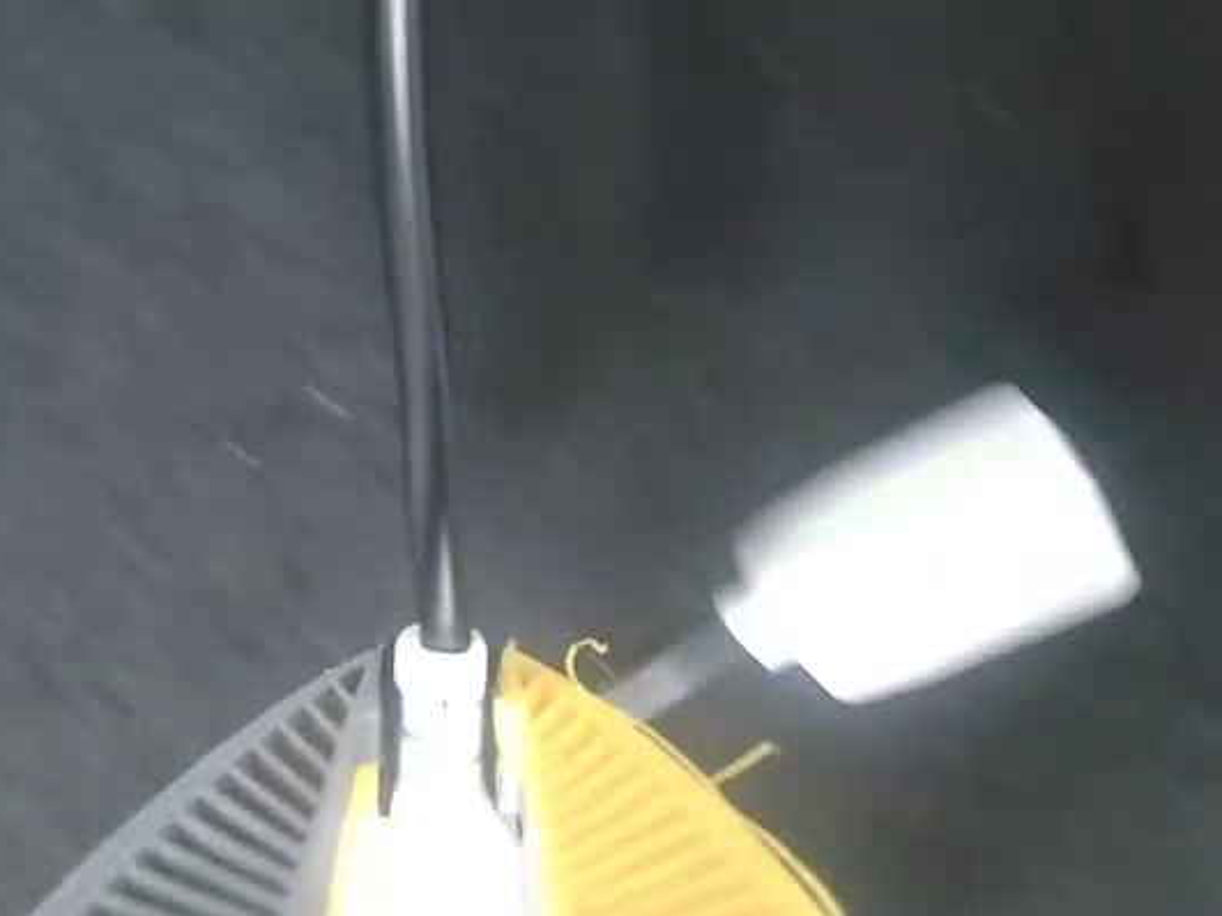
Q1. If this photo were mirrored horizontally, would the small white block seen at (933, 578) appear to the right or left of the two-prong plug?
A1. left

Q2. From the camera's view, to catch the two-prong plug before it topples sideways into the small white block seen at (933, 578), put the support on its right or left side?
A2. right

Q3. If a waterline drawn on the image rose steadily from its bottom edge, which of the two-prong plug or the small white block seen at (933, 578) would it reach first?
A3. the two-prong plug

